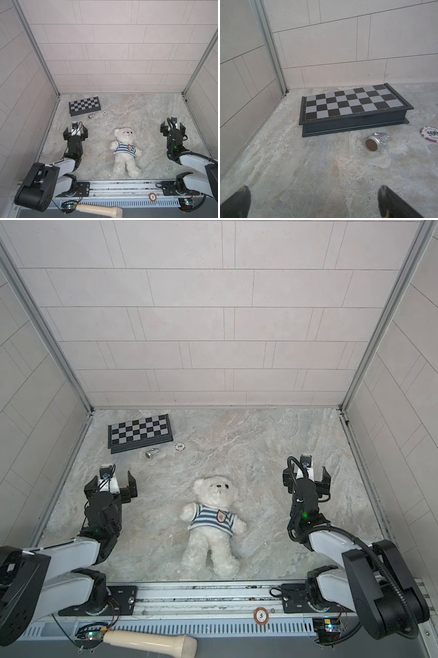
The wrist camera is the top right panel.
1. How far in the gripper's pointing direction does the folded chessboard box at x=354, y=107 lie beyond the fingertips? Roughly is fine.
23 cm or so.
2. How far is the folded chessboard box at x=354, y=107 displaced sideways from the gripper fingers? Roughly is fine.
10 cm to the right, roughly.
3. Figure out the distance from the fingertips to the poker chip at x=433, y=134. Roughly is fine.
29 cm away.
